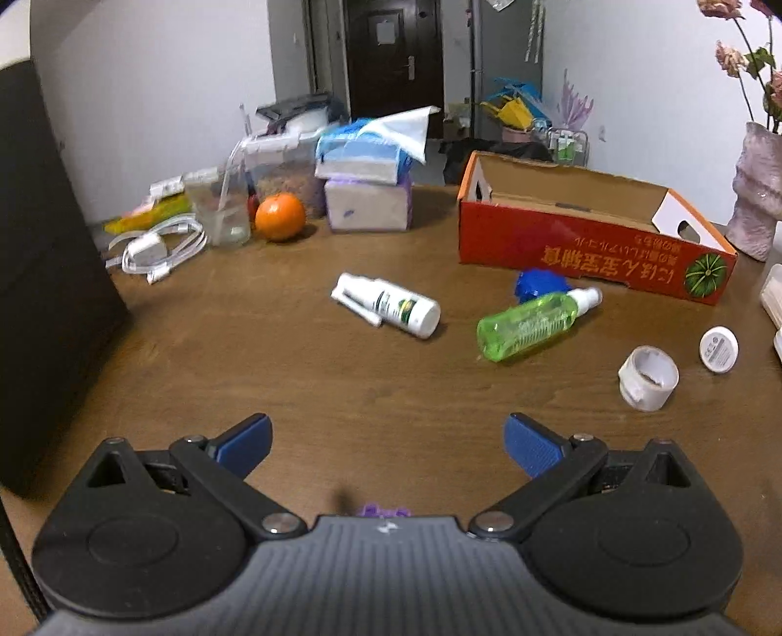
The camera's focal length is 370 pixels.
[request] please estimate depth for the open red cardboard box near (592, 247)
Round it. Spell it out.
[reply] Thirteen inches
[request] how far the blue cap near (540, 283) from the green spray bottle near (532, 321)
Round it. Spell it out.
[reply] Three inches
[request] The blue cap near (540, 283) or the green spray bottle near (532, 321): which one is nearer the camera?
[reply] The green spray bottle
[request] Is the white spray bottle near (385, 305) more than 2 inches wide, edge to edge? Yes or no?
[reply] No
